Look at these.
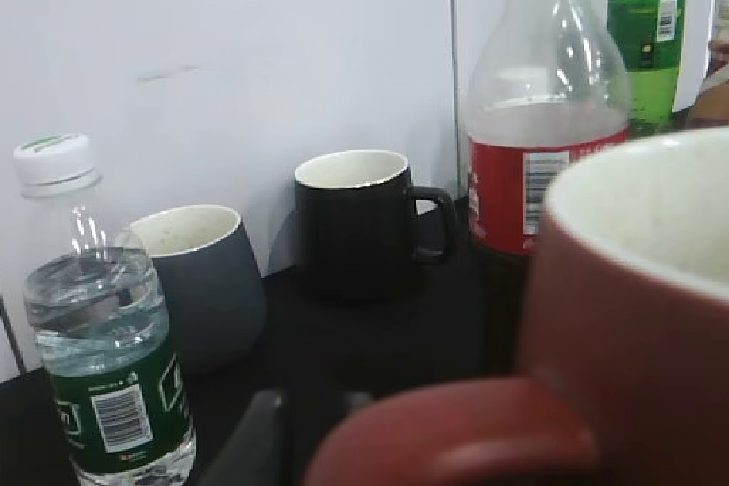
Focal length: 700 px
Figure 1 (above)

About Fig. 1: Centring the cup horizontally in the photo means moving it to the right.
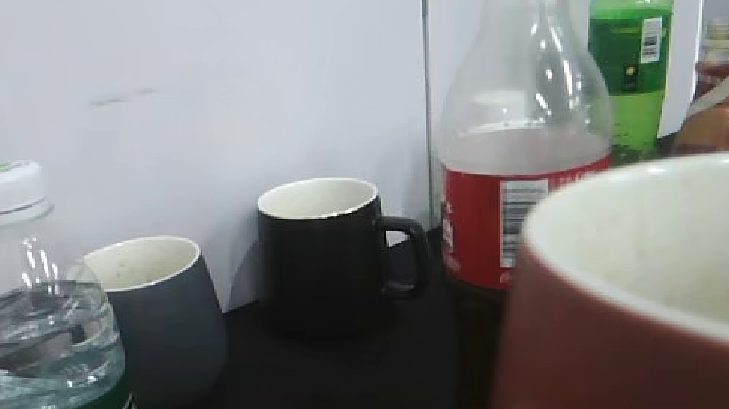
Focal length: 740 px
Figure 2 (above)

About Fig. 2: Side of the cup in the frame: left.
